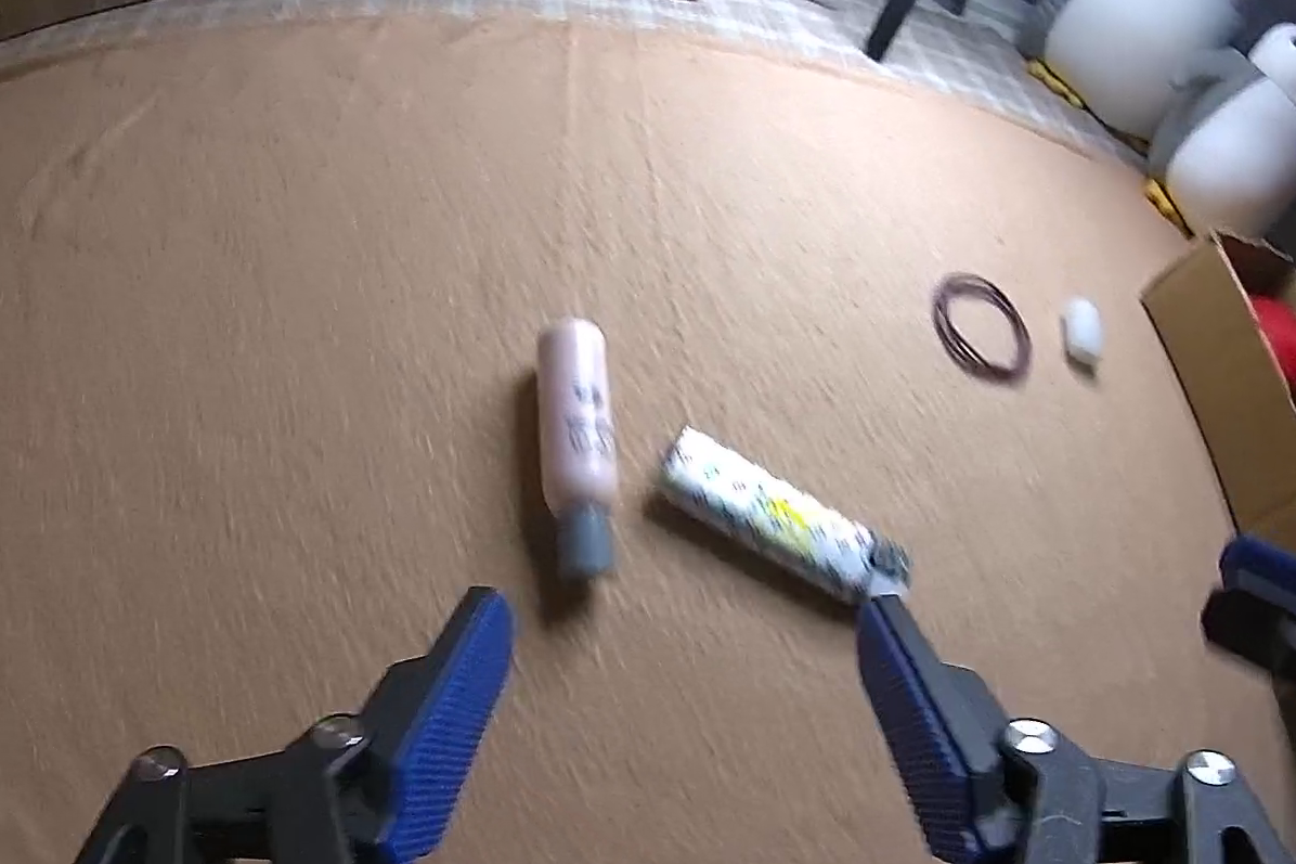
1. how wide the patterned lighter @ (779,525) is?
2.3 cm
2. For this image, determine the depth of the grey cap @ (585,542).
16.4 cm
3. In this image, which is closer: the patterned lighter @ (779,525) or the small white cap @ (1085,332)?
the patterned lighter
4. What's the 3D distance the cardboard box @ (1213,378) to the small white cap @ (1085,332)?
10.0 cm
